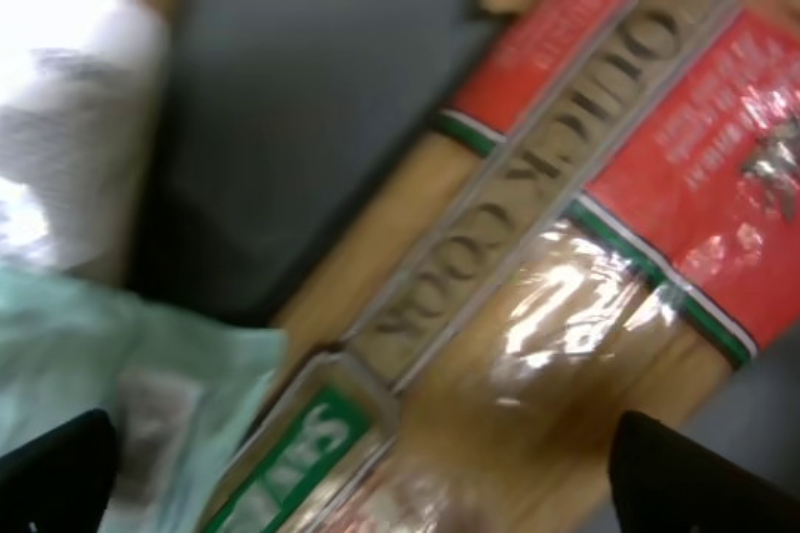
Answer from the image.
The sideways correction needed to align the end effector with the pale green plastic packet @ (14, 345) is 71 millimeters to the left.
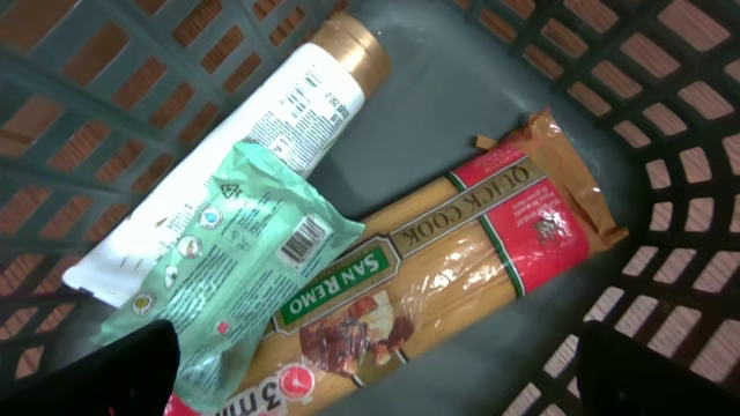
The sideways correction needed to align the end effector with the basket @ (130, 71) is 97 millimeters to the left.
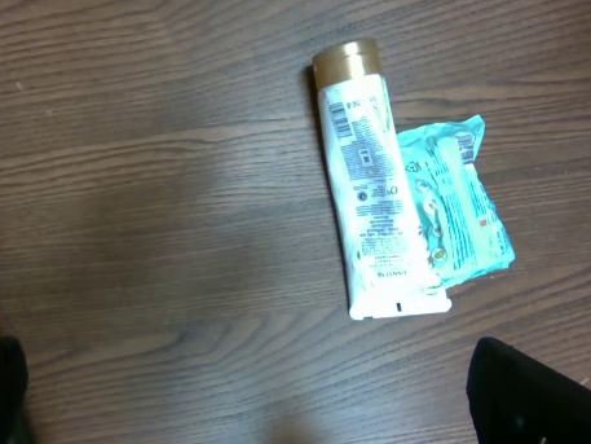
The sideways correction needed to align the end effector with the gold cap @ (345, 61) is 74 millimeters to the right.
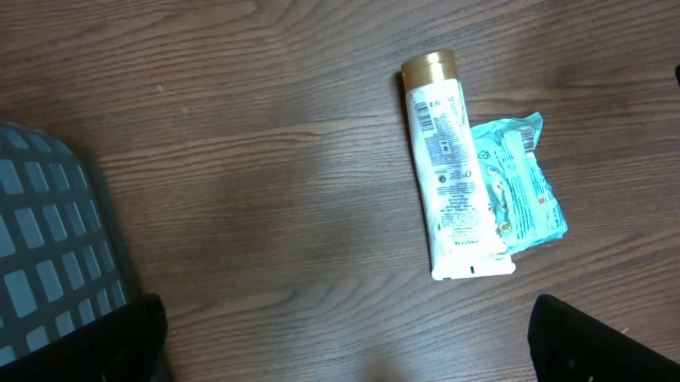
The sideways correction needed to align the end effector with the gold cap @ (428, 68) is 74 millimeters to the right.
